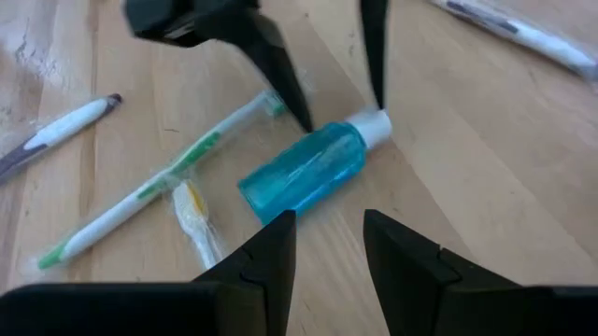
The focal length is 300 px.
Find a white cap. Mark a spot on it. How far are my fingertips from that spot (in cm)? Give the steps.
Where the fingertips would meet: pixel (330, 221), depth ≈ 10.9 cm
White cap: pixel (370, 121), depth ≈ 17.3 cm
Forward = object depth − fingertip depth = 17.3 − 10.9 = 6.4 cm
Right of the fingertips ≈ 2.9 cm
Down from the fingertips ≈ -4.6 cm
Distance = √(forward² + right² + down²) = √(6.4² + 2.9² + (-4.6)²) = 8.4 cm
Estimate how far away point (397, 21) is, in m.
0.247
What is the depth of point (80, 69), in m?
0.267
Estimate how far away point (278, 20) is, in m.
0.269
